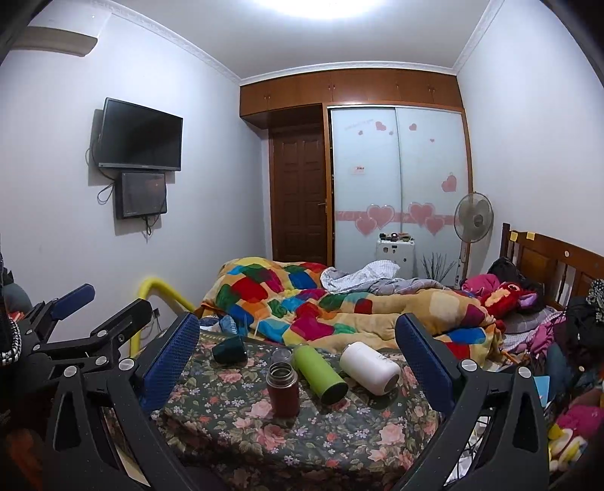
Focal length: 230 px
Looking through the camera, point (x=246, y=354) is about 58 cm away.
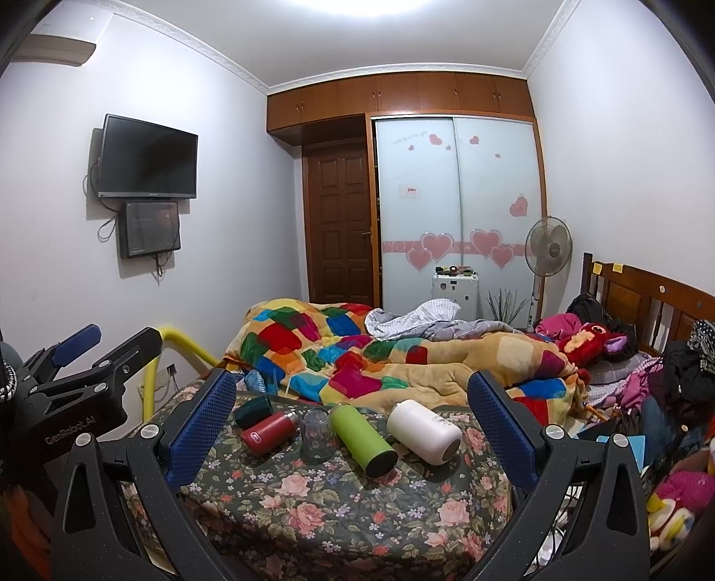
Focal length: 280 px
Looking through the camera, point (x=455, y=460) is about 42 cm away.
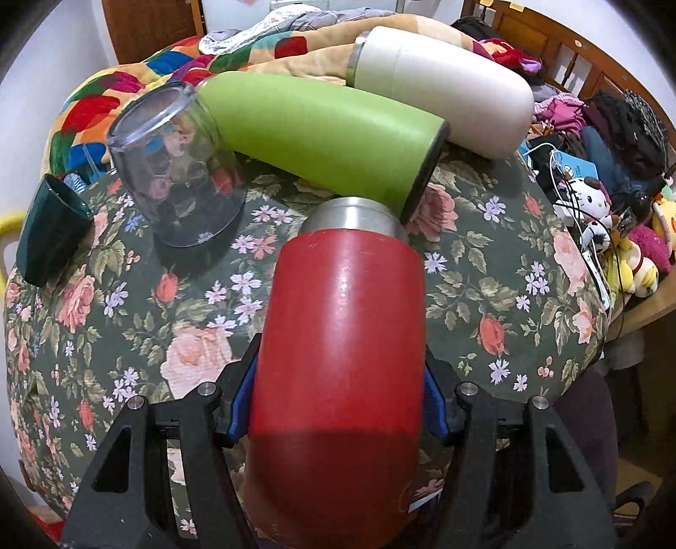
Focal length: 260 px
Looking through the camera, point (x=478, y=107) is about 13 cm away.
